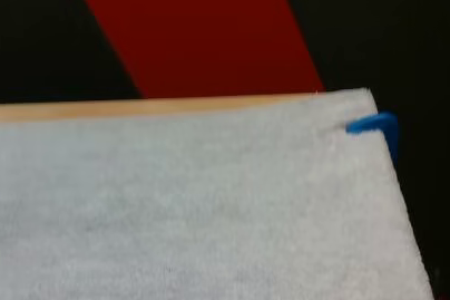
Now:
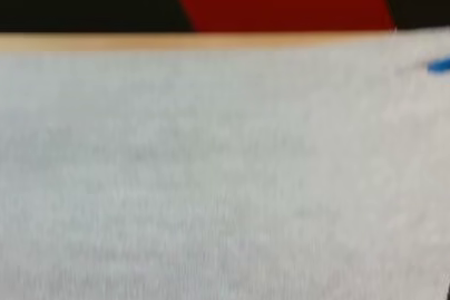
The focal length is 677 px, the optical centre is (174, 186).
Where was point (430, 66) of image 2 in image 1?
[348, 127]
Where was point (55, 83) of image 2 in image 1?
[4, 154]
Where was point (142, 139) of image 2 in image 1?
[91, 210]
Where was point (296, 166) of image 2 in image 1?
[234, 231]
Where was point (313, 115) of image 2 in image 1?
[247, 179]
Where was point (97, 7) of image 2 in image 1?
[39, 62]
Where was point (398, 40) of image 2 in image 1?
[319, 101]
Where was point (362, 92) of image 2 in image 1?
[289, 154]
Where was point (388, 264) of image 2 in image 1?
out of view
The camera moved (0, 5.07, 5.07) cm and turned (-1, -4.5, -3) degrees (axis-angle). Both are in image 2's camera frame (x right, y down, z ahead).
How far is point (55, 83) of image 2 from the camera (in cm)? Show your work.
Same point in image 1: (4, 154)
Lens distortion: small
Corrected for the turn = (4, 154) rotated by (1, 4.5, 3) degrees = (62, 135)
Parallax in y = 135 − 83 = 52 px
Pixels from centre = 135 − 186 = -51 px
Depth = (focal length × move down − pixels from centre × move ahead) / parallax = (677 × 5.07 − (-51) × 5.07) / 52 = (3432.39 − (-258.57)) / 52 = 3690.96 / 52 = 71.0 cm
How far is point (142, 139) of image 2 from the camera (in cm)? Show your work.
Same point in image 1: (91, 210)
Lens distortion: small
Corrected for the turn = (91, 210) rotated by (1, 4.5, 3) degrees = (144, 195)
Parallax in y = 195 − 139 = 56 px
Pixels from centre = 195 − 186 = 9 px
Depth = (focal length × move down − pixels from centre × move ahead) / parallax = (677 × 5.07 − 9 × 5.07) / 56 = (3432.39 − 45.63) / 56 = 3386.76 / 56 = 60.5 cm
